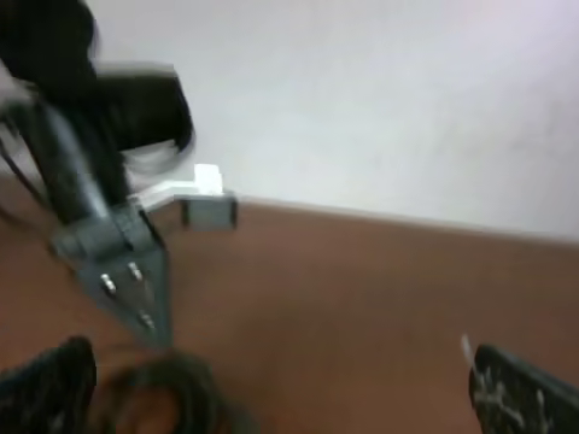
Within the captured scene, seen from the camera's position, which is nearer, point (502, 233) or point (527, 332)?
point (527, 332)

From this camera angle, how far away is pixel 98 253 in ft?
0.878

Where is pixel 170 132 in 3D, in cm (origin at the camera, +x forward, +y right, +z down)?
(32.6, -9.9, -7.1)

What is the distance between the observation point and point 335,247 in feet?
1.805

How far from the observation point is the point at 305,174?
653 millimetres

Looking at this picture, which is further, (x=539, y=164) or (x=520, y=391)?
(x=539, y=164)

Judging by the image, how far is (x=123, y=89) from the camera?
0.295 metres

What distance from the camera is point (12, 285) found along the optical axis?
1.562 feet

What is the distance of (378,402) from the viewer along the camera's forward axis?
329 mm

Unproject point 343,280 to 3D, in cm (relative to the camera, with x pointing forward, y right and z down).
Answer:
(48.0, 6.6, 7.7)

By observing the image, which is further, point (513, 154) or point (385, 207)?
point (385, 207)

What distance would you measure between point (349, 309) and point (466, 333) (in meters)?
0.121

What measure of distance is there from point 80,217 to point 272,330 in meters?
0.220

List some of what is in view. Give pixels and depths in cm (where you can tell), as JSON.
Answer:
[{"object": "cables", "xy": [163, 392]}, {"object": "white wall", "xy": [410, 110], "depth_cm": 56.1}]

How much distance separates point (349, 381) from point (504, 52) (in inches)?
17.53

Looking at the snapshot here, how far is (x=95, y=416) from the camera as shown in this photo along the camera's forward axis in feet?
1.046

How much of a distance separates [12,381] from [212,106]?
0.625 m

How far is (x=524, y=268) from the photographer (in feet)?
1.641
